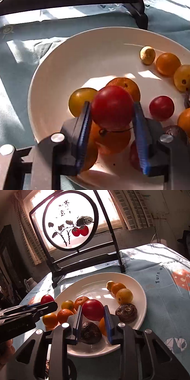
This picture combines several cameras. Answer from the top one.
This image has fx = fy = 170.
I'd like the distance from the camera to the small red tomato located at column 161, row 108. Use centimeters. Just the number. 19.0
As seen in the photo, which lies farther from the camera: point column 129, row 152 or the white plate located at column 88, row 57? white plate located at column 88, row 57
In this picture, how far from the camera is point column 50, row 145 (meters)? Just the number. 0.080
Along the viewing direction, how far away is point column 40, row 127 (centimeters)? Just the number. 17.0
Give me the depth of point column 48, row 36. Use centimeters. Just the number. 29.0
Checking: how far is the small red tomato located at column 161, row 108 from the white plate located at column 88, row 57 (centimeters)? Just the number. 13.1
